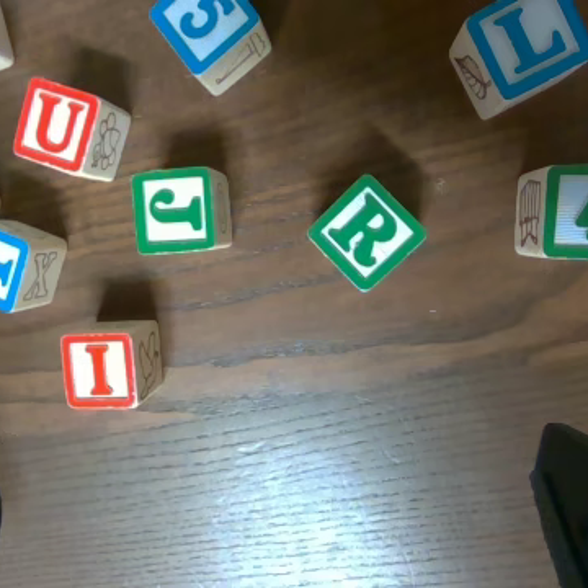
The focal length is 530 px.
Q: My fingers vs the block @ x=182, y=203: how far apart, left to right?
A: 2.4 cm to the right
B: 2.4 cm to the left
A: B
Q: After a 5.2 cm push forward along its pointing axis, is the end effector still shy of the wooden cube @ x=110, y=356?
A: Yes
B: No
A: A
Q: Along the tool's pointing axis, how far past the tip is the block @ x=182, y=203?
A: 24.0 cm
B: 11.6 cm
C: 5.6 cm
A: B
Q: left or right of the gripper, the wooden cube @ x=110, y=356?
A: left
B: right
A: A
